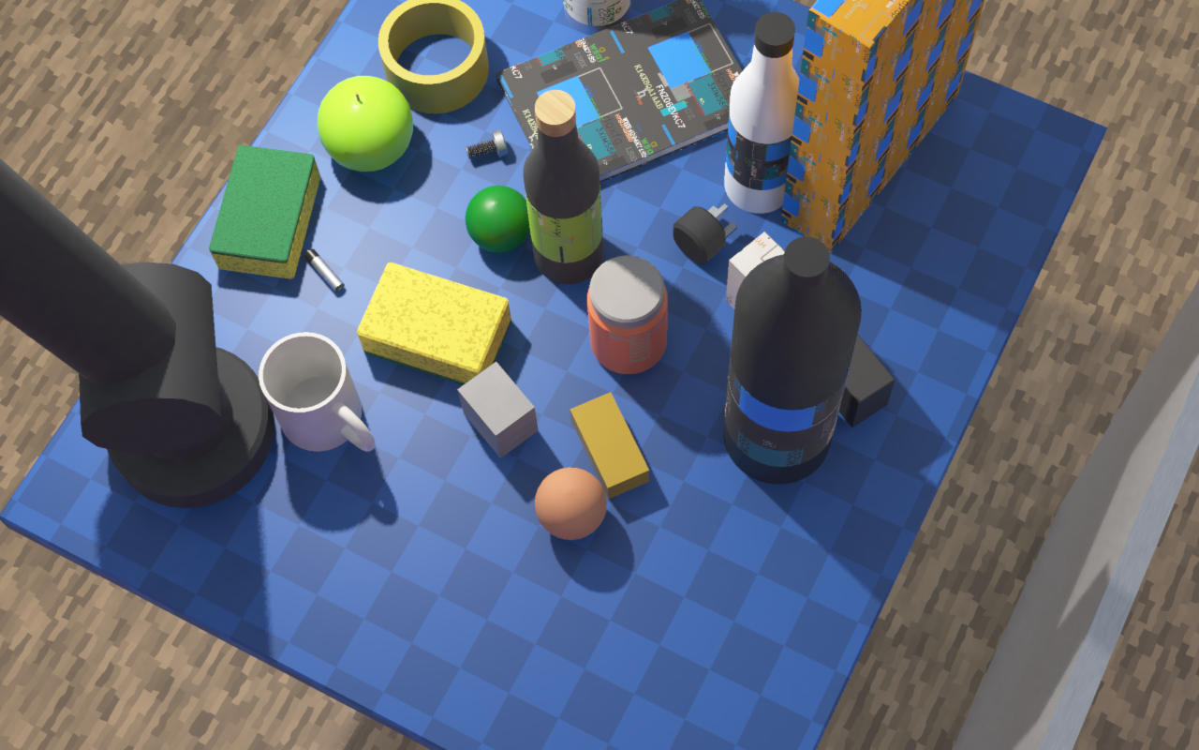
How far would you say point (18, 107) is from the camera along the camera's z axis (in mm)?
2602

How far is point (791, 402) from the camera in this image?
4.219 feet

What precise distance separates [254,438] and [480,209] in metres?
0.265

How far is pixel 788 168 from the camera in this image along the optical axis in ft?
4.771

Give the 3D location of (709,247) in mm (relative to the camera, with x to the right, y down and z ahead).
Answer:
(92, -107, 1490)

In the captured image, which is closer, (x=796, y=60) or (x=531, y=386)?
(x=531, y=386)

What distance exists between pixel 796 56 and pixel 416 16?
13.45 inches

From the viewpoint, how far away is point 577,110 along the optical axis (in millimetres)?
1572

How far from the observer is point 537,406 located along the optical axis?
147.4 cm

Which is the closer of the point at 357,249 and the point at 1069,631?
the point at 1069,631

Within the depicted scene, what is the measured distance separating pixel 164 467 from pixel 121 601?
0.937 meters

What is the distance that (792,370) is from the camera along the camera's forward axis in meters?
1.235

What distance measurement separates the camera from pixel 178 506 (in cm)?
144.0

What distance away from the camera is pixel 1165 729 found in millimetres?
2192

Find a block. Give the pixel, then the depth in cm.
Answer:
[610, 445], 143.0 cm

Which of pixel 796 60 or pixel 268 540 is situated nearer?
pixel 268 540

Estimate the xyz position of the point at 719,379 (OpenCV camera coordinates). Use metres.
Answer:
(0.100, 0.003, 1.479)

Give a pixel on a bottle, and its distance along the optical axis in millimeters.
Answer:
(789, 362), 1226 millimeters

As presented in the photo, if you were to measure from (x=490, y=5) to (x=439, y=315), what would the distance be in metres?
0.337
